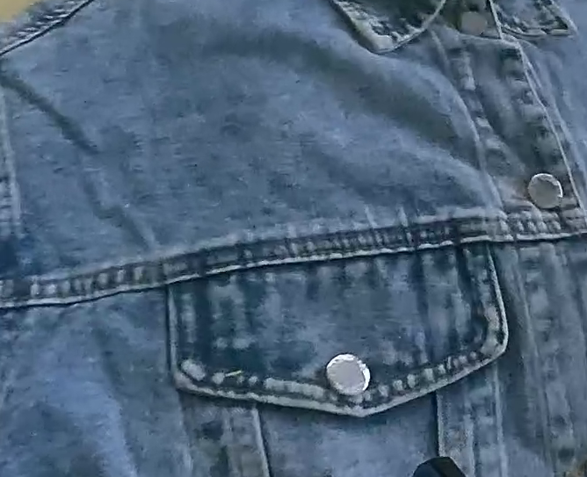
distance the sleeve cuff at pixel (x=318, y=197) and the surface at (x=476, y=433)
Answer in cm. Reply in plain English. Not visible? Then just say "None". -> None
From this vantage point, how far off is the faded blue denim jacket at pixel (x=351, y=274), in cm? Reply in plain English. Not visible? Then just say "None". -> The camera is separated from the faded blue denim jacket at pixel (x=351, y=274) by 21.0 cm.
